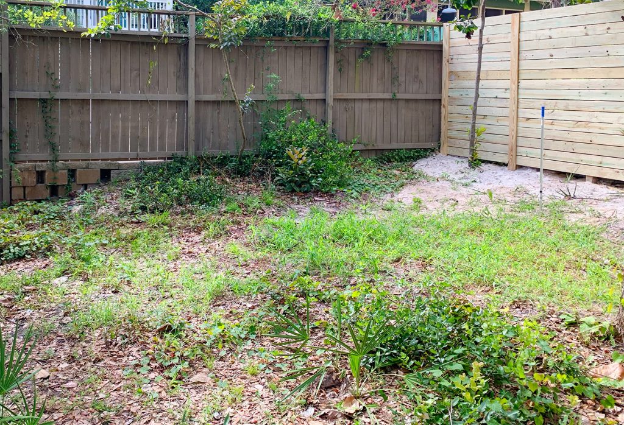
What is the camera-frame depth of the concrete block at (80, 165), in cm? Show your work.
Edges: (66, 165), (90, 165)
Real span across the line of sight ≈ 32.3 cm
Span in pixels = 90 - 66 = 24 px
Focal length ≈ 630 px
Distance from the camera = focal length · real span / span in pixels = 630 · 32.3 / 24 = 847.9 cm
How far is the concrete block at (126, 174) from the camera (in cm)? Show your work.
Edges: (110, 173), (137, 172)
Real span across the line of sight ≈ 36.5 cm
Span in pixels = √((137 - 110)² + (173 - 172)²) = 27 px
Distance from the camera = focal length · real span / span in pixels = 630 · 36.5 / 27 = 851.7 cm
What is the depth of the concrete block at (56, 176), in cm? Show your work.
Edges: (45, 177), (67, 178)
Real span across the line of sight ≈ 29.2 cm
Span in pixels = √((67 - 45)² + (178 - 177)²) = 22 px
Distance from the camera = focal length · real span / span in pixels = 630 · 29.2 / 22 = 836.2 cm
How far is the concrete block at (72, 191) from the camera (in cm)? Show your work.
Edges: (58, 191), (84, 188)
Real span across the line of sight ≈ 34.7 cm
Span in pixels = √((84 - 58)² + (191 - 188)²) = 26 px
Distance from the camera = focal length · real span / span in pixels = 630 · 34.7 / 26 = 840.8 cm
